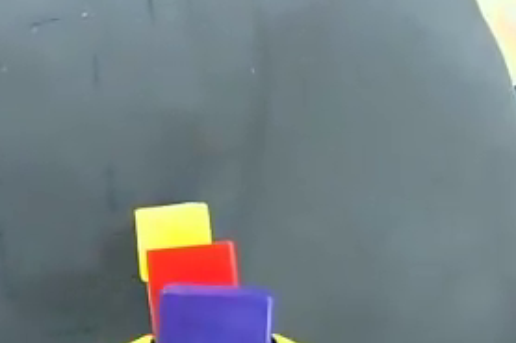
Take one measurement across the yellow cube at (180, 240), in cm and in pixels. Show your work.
Actual size ≈ 3.0 cm
Endpoints: (138, 245), (210, 237)
Size in the image = √((210 - 138)² + (245 - 237)²) = 72 px
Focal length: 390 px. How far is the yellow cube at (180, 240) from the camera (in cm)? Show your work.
Depth = focal length × actual size / size in the image = 390 × 3.0 / 72 = 16.2 cm
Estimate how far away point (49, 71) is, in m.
0.264
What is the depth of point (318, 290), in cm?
24.9
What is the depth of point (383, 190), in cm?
26.5
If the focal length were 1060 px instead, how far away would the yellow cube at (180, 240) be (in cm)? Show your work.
Depth = focal length × actual size / size in the image = 1060 × 3.0 / 72 = 44.2 cm
